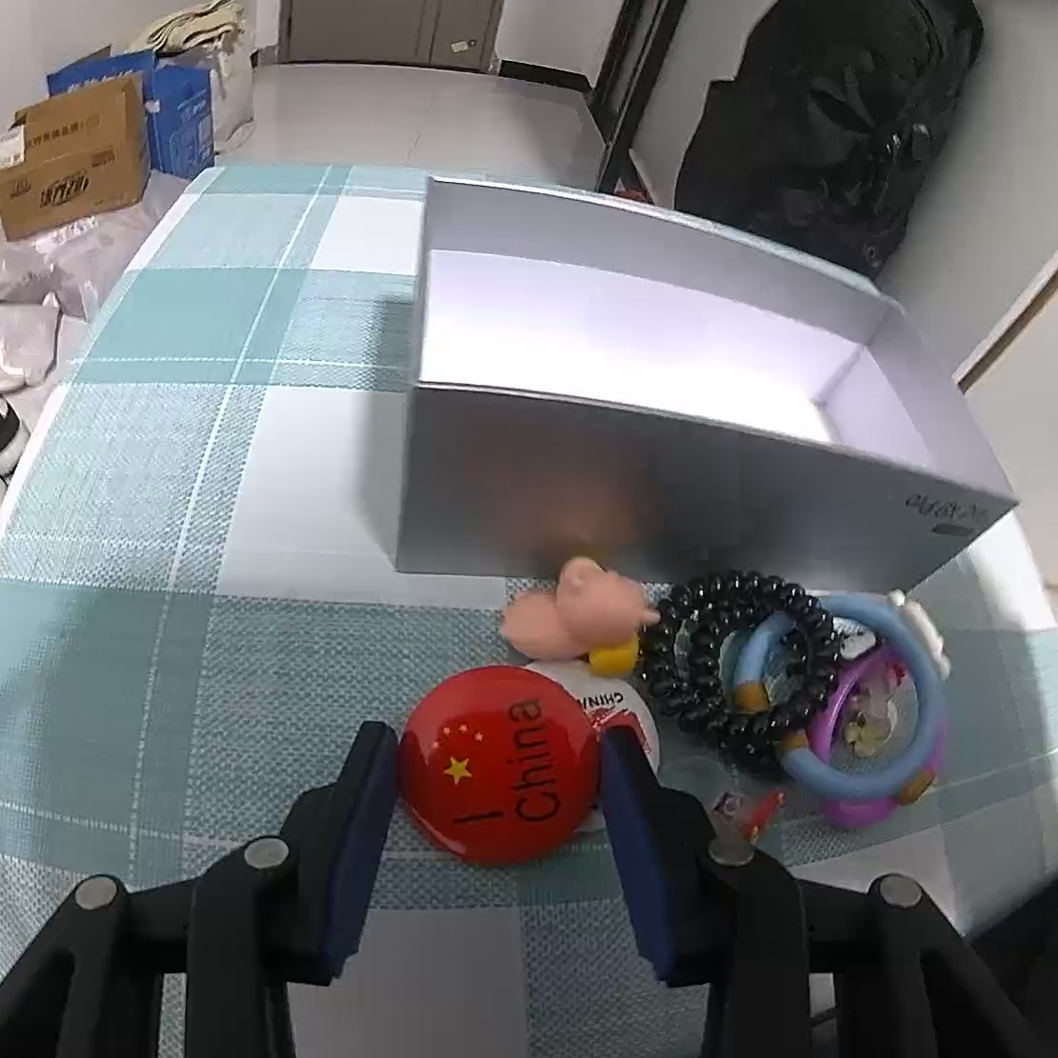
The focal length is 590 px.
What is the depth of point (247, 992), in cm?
4.9
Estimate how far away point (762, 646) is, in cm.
14.3
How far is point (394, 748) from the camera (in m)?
0.113
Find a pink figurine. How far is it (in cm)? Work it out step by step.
Pixel: (598, 609)
Opposite edges: (523, 654), (629, 580)
Size in the image = √((629 − 523)² + (654 − 580)²) = 129 px
True size ≈ 3.0 cm
Distance = focal length × true size ÷ size in the image = 590 × 3.0 ÷ 129 = 13.7 cm
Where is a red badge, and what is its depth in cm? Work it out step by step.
Pixel: (497, 751)
Opposite edges: (499, 667), (499, 864)
Size in the image = 864 − 667 = 197 px
True size ≈ 4.0 cm
Distance = focal length × true size ÷ size in the image = 590 × 4.0 ÷ 197 = 12.0 cm
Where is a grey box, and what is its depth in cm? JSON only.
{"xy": [571, 313], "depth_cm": 18.2}
